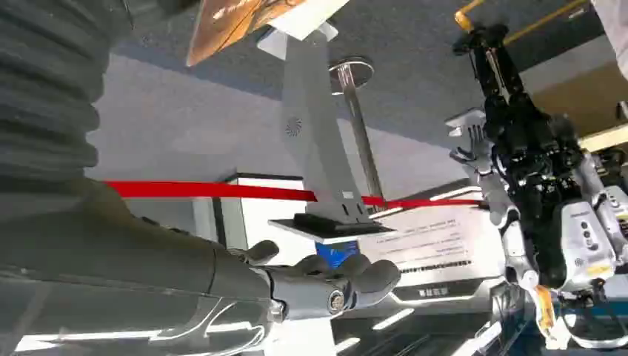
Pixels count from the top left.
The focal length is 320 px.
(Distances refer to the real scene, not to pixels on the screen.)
Prompt: Can you estimate how far the spot at (579, 220) is from the spot at (580, 242)?
Response: about 0.10 meters

Prompt: From the camera's point of view, which is nearer: the spot at (316, 101) or the spot at (549, 62)?
Response: the spot at (316, 101)

Prompt: quick q: the spot at (545, 58) farther from cam than the spot at (579, 220)?
Response: yes

Prompt: Out of the spot at (556, 142) and the spot at (580, 242), which one is the farther away?
Response: the spot at (556, 142)

Prompt: Estimate how far from the lens the spot at (186, 26) is.
Response: about 1.44 meters

